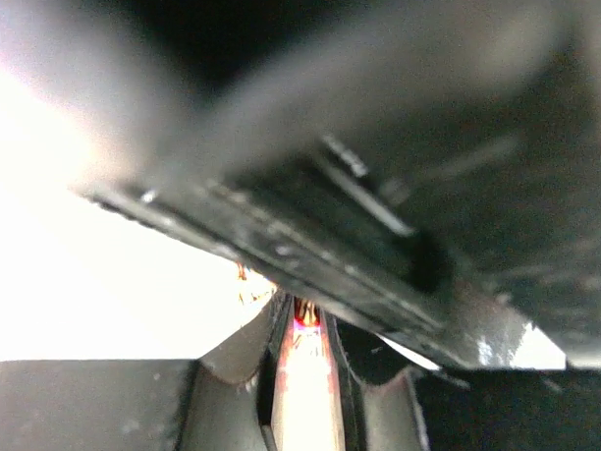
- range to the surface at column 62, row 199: 154 millimeters
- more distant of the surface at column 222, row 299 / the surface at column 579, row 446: The surface at column 222, row 299
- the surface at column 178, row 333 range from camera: 193 millimeters
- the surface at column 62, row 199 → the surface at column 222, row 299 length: 79 millimeters
